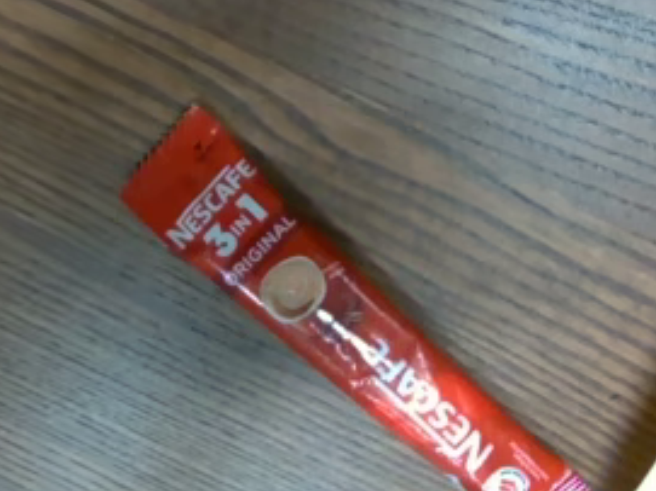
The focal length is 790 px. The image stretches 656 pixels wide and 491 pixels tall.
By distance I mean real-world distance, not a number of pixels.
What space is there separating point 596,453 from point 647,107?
0.101 m

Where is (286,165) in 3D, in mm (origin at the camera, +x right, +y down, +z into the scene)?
(-12, -22, 213)

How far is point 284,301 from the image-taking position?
21.2 centimetres

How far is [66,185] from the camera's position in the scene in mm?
216

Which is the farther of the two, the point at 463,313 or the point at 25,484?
the point at 25,484

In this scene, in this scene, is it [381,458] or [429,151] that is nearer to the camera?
[429,151]

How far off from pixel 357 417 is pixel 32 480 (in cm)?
10.5

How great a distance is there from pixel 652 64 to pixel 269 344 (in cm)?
12.6

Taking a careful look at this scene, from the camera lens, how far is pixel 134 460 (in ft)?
0.791

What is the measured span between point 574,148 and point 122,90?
0.121 m

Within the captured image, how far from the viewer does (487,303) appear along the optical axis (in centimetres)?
22.3

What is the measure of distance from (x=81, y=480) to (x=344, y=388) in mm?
92

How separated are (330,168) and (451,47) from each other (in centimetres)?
4.4

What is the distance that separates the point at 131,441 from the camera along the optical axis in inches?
9.41

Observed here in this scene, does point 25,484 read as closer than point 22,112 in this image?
No

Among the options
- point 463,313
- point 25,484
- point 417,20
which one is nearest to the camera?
point 417,20

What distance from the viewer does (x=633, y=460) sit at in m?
0.237

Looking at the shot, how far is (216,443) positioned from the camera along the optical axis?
0.239 meters

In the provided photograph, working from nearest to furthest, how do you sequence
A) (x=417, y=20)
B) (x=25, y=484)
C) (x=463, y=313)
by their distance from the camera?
(x=417, y=20) < (x=463, y=313) < (x=25, y=484)

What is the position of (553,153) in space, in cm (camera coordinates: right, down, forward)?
(5.9, -2.4, 21.1)

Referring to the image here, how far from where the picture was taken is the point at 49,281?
224mm

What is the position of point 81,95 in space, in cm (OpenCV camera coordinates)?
(-6.7, -4.1, 20.8)

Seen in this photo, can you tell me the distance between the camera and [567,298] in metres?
0.222
